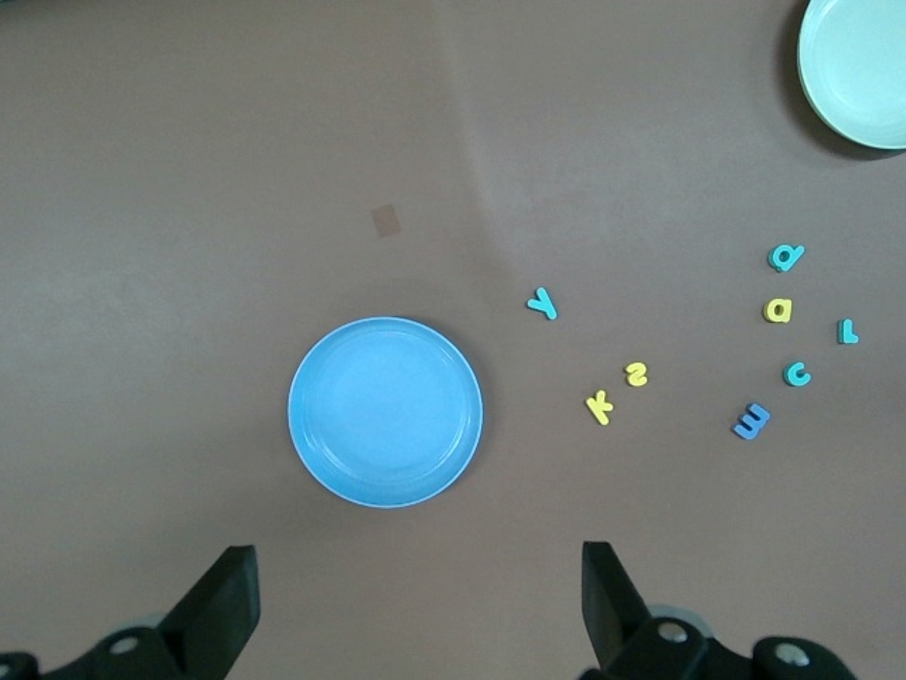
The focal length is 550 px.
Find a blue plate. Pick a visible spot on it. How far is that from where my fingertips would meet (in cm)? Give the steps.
Where the fingertips would meet: pixel (423, 553), depth ≈ 16.4 cm
Blue plate: pixel (385, 411), depth ≈ 57.8 cm
Forward = object depth - fingertip depth = 57.8 - 16.4 = 41.4 cm
Right of the fingertips ≈ -6.5 cm
Down from the fingertips ≈ 0.7 cm
Straight-line distance = √(forward² + right² + down²) = √(41.4² + (-6.5)² + 0.7²) = 41.9 cm
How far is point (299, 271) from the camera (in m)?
0.57
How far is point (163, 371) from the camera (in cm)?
57.8
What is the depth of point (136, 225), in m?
0.56
